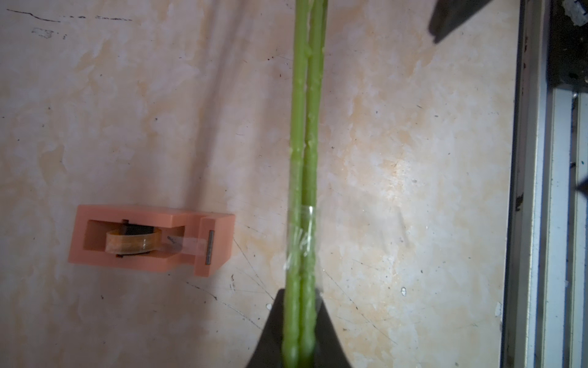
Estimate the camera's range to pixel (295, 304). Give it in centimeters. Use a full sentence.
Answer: Along the camera's viewing axis, pixel (295, 304) is 5.9 centimeters out.
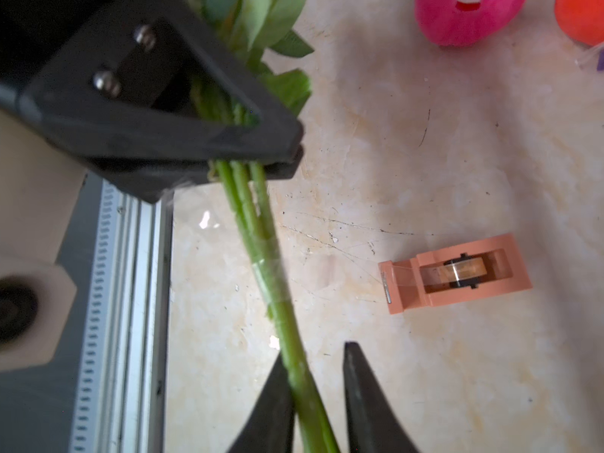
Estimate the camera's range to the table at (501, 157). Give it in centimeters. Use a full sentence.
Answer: Along the camera's viewing axis, the table at (501, 157) is 26.4 centimeters out.
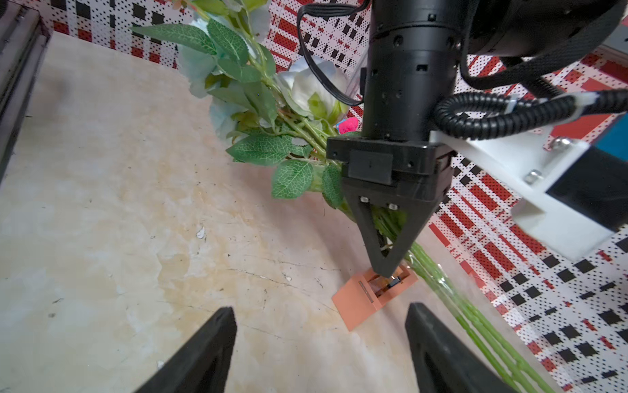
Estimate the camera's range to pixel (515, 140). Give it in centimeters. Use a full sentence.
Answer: Along the camera's viewing axis, pixel (515, 140) is 11.8 centimeters out.
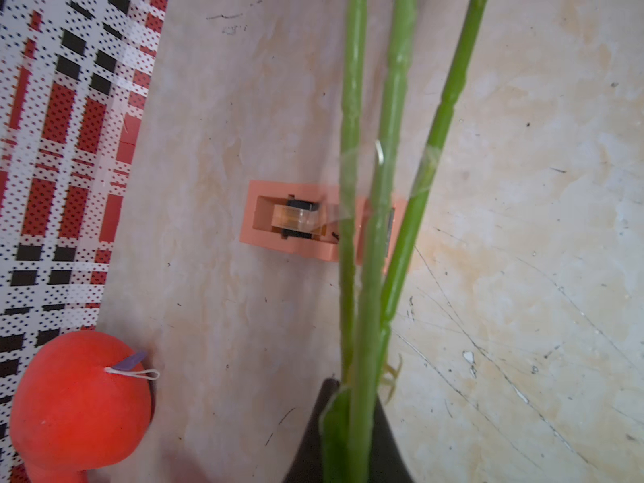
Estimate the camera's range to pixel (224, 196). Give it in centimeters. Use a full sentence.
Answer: Along the camera's viewing axis, pixel (224, 196) is 30.0 centimeters out.
